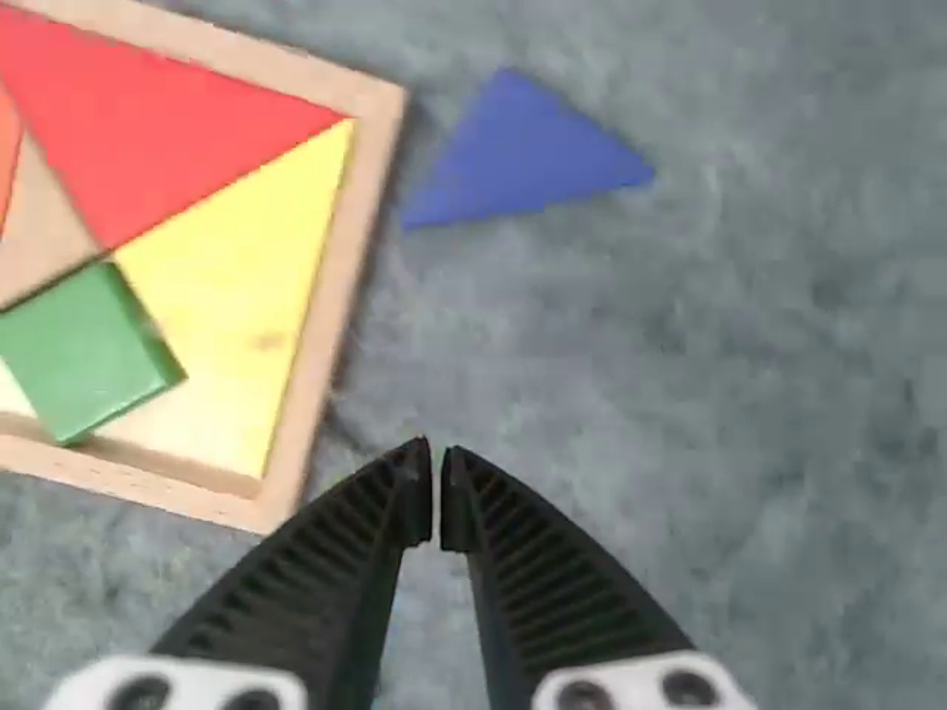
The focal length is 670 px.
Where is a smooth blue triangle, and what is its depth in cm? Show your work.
Pixel: (520, 147)
Endpoints: (508, 68), (529, 211)
Apparent size = √((529 - 508)² + (211 - 68)²) = 145 px
Actual size ≈ 3.5 cm
Distance = focal length · actual size / apparent size = 670 · 3.5 / 145 = 16.2 cm
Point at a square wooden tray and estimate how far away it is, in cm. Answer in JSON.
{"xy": [345, 283], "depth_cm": 17.1}
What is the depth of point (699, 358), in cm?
18.3
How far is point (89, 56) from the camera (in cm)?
16.2
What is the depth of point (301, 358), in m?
0.174
